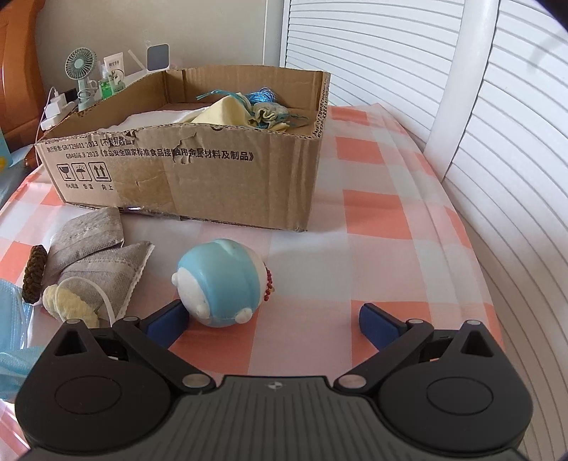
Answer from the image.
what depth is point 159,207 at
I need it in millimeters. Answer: 193 millimeters
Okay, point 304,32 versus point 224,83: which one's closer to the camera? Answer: Point 224,83
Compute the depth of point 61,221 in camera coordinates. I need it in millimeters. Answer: 200 millimeters
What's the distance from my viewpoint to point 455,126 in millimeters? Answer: 255 millimeters
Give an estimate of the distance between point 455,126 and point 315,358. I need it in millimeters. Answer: 321 millimeters
